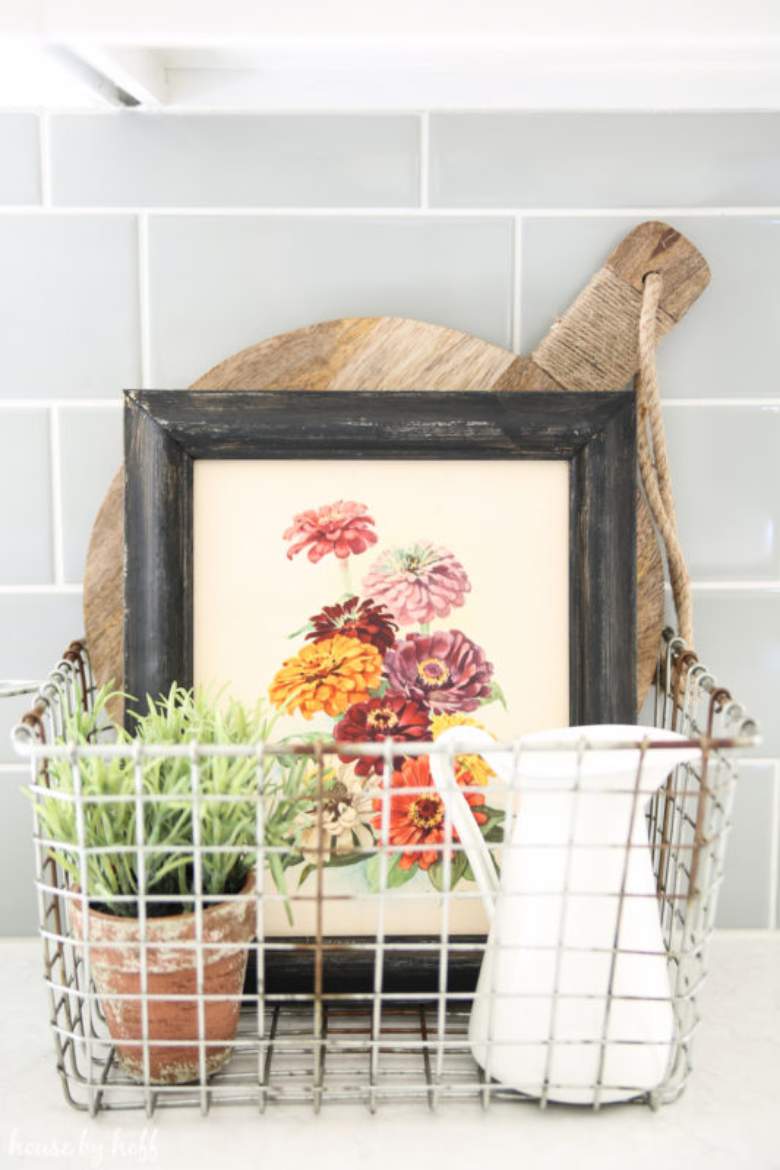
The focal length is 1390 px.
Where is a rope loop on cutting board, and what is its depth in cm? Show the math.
Location: (657, 457)
Edges: (649, 272), (690, 644)
Size in pixels = √((690 − 649)² + (644 − 272)²) = 374 px
True size ≈ 22.2 cm
Distance = focal length × true size / size in pixels = 1390 × 22.2 / 374 = 82.5 cm
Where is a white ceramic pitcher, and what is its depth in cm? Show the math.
Location: (572, 914)
Edges: (567, 727), (575, 1101)
Size in pixels = √((575 − 567)² + (1101 − 727)²) = 374 px
True size ≈ 18.0 cm
Distance = focal length × true size / size in pixels = 1390 × 18.0 / 374 = 66.9 cm
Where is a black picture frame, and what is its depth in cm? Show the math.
Location: (379, 439)
Edges: (125, 509), (634, 562)
Size in pixels = √((634 − 125)² + (562 − 509)²) = 512 px
True size ≈ 28.4 cm
Distance = focal length × true size / size in pixels = 1390 × 28.4 / 512 = 77.1 cm
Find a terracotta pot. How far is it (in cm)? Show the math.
Location: (170, 983)
Edges: (141, 1080), (250, 873)
Size in pixels = √((250 − 141)² + (1080 − 873)²) = 234 px
True size ≈ 11.2 cm
Distance = focal length × true size / size in pixels = 1390 × 11.2 / 234 = 66.5 cm
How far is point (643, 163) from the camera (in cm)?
84.1
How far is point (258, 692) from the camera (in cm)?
78.9
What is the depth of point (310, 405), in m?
0.77
